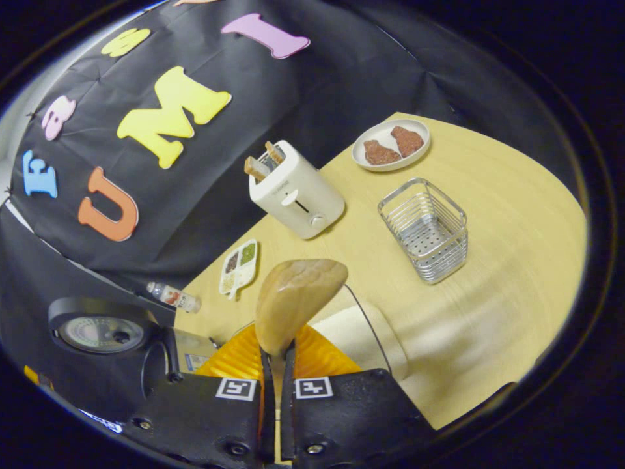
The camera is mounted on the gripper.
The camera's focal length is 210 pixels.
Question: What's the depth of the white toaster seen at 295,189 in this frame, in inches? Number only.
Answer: 13.9

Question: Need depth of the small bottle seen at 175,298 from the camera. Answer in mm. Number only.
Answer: 502

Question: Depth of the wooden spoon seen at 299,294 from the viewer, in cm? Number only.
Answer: 8.0

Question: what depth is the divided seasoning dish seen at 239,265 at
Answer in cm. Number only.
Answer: 55.5

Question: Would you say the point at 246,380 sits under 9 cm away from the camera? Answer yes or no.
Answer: Yes

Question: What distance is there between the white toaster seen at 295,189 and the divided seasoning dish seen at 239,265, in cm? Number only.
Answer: 32.7

